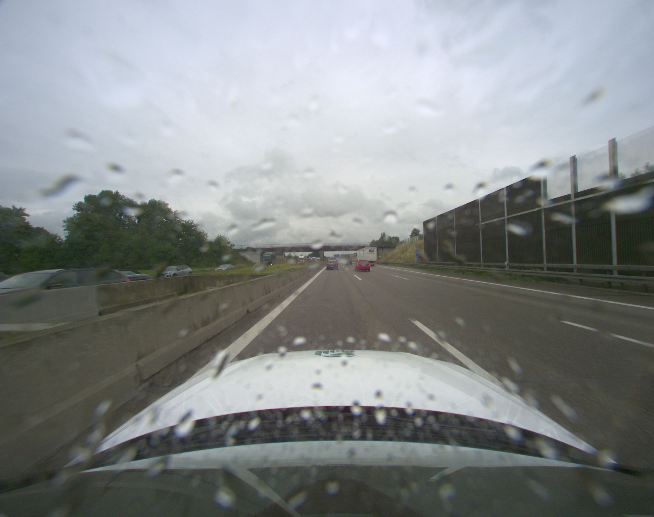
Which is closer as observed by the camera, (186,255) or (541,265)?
(541,265)

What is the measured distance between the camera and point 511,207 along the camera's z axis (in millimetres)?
19285

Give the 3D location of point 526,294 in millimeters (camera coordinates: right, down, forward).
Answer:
(8105, 1537, 10187)

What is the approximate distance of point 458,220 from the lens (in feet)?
90.3

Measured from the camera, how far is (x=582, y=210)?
13831 millimetres

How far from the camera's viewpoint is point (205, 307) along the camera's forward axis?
4603mm

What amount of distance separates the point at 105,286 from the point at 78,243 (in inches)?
3247

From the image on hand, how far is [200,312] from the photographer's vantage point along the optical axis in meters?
4.46

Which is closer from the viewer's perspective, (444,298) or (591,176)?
(444,298)

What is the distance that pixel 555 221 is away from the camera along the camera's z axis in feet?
51.0

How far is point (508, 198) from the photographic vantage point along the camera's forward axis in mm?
19648

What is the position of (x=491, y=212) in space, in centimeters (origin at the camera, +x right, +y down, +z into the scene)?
(1424, -388, 2184)

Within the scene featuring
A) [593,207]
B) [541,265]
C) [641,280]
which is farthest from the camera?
[541,265]

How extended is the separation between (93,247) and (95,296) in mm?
83377

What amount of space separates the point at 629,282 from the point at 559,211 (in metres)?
6.24

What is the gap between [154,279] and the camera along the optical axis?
8699 mm

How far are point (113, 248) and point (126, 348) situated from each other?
88.4 metres

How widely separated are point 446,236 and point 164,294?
98.7 ft

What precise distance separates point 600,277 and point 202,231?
3174 inches

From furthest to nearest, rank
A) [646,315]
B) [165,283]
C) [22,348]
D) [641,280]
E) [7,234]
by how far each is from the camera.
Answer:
1. [7,234]
2. [641,280]
3. [165,283]
4. [646,315]
5. [22,348]

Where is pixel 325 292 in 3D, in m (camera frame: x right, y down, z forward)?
(-0.30, 1.68, 11.73)

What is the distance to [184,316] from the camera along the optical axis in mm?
3944

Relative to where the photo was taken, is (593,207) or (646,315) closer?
(646,315)
